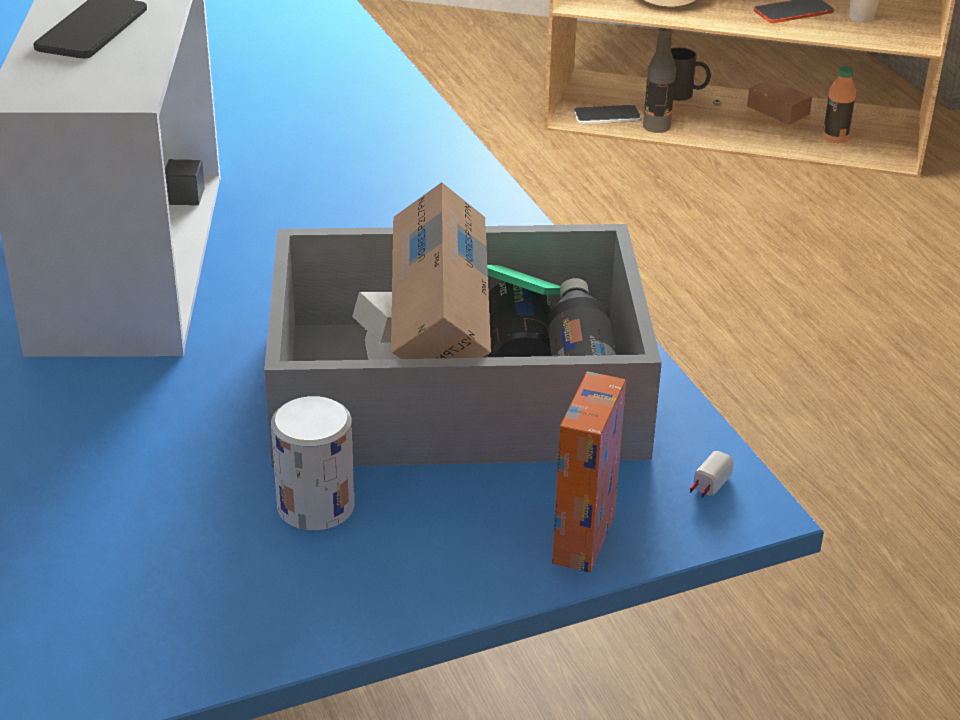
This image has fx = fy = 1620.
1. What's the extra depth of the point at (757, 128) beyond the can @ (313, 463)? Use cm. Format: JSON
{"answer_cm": 204}
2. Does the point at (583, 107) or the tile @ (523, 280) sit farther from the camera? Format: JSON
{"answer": "point at (583, 107)"}
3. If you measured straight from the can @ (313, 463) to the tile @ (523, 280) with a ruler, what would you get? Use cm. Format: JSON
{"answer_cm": 33}
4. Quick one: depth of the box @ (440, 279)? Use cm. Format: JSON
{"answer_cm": 157}
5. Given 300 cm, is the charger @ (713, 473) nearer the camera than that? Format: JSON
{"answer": true}
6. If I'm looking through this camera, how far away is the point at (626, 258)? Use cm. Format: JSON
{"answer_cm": 171}
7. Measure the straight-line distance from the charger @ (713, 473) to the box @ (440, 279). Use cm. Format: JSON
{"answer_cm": 32}
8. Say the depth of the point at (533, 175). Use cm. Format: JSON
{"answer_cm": 334}
